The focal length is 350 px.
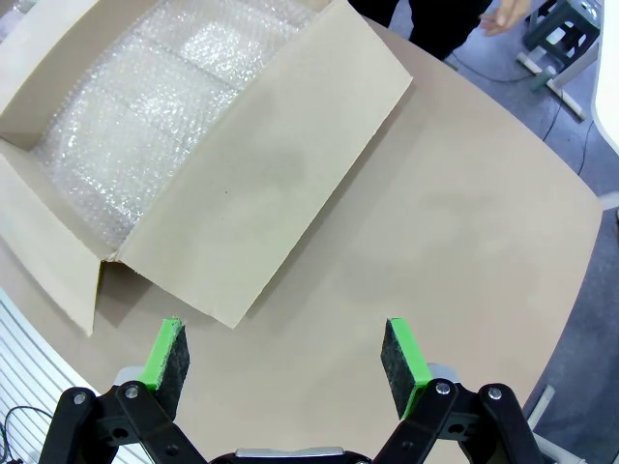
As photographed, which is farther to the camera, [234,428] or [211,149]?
[234,428]

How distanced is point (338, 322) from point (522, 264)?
0.794 feet

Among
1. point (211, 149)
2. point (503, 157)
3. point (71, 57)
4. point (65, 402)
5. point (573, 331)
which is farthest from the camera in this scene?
point (573, 331)

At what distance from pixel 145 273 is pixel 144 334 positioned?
0.12 meters

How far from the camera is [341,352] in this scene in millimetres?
356

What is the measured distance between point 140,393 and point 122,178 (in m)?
0.34

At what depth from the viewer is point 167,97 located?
1.236 feet

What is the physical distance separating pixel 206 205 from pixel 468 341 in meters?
0.32

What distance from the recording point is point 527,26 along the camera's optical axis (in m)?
1.48

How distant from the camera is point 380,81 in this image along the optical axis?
0.35 m

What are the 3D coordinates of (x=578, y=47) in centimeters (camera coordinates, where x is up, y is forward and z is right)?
(107.4, 131.9, 151.2)

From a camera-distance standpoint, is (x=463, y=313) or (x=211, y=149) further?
(x=463, y=313)

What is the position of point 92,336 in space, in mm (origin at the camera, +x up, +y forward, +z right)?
(-115, 344, -255)

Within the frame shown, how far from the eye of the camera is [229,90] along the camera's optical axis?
1.235 ft

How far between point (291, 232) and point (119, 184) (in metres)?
0.21

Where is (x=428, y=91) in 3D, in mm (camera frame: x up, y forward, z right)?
(189, 404, 152)

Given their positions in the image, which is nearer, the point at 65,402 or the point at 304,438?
the point at 65,402

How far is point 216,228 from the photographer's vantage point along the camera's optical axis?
0.30 meters

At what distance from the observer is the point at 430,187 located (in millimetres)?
386

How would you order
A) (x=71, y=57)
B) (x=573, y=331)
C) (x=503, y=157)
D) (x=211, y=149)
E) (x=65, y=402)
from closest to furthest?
(x=65, y=402), (x=211, y=149), (x=71, y=57), (x=503, y=157), (x=573, y=331)

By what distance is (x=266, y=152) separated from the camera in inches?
11.94

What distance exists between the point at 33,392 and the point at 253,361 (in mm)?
336

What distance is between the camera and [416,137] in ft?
1.29
